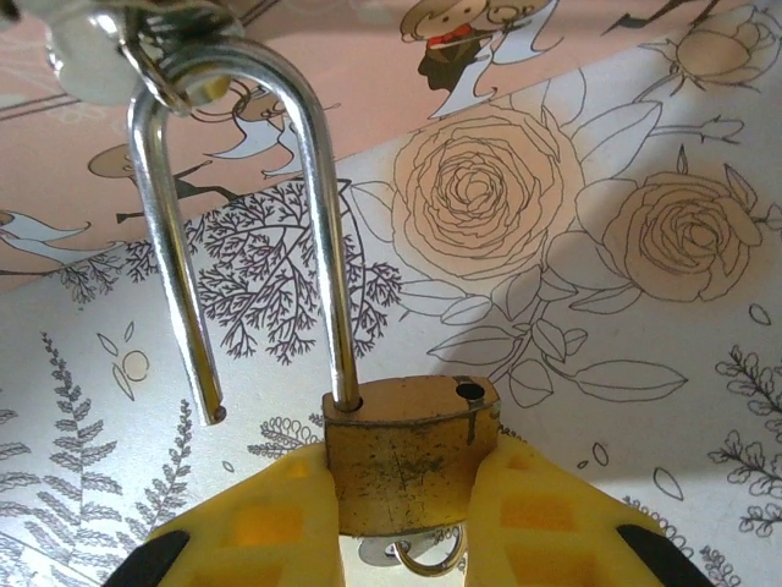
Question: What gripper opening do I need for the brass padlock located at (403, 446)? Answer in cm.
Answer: The brass padlock located at (403, 446): about 3.0 centimetres.

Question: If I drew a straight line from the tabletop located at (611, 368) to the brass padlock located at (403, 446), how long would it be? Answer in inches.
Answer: Around 1.8 inches, point to point.

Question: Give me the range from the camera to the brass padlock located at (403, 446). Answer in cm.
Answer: That's 8.2 centimetres.

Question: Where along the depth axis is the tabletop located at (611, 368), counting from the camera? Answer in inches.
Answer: 3.7 inches.

